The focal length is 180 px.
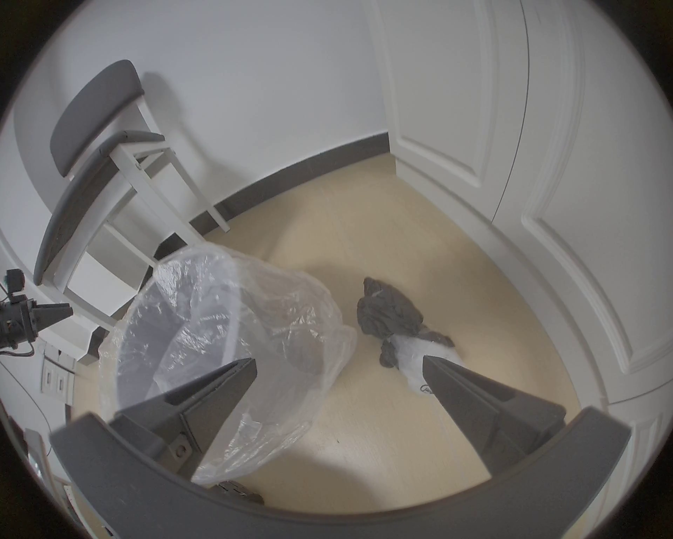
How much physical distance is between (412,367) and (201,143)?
851 mm

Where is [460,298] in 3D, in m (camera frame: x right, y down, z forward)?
(0.235, 0.055, 0.303)

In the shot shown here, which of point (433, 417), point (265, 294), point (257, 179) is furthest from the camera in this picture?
point (257, 179)

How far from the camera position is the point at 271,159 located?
23.81 inches

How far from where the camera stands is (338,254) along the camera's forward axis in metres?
0.44

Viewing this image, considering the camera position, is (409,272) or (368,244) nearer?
(409,272)

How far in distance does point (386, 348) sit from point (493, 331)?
0.20 m

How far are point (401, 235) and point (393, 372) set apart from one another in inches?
11.95

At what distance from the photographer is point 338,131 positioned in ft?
1.95

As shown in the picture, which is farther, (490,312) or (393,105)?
(393,105)

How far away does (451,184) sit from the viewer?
0.34 meters

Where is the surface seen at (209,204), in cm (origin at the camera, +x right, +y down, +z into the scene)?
(-46.1, -23.8, 55.7)

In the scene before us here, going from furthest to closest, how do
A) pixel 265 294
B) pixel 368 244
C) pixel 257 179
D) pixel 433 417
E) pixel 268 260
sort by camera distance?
pixel 257 179 → pixel 268 260 → pixel 368 244 → pixel 433 417 → pixel 265 294

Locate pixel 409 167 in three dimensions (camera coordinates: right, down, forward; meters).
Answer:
(0.222, -0.309, 0.487)

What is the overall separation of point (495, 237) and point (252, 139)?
30.33 inches

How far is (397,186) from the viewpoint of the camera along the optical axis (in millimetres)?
544

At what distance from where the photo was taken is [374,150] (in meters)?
0.69

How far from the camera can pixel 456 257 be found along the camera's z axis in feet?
1.15

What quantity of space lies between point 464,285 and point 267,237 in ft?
1.81

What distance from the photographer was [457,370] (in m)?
0.07

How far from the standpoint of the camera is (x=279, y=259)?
48.3 cm

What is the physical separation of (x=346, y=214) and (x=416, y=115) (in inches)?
12.59

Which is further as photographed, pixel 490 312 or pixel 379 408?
pixel 490 312
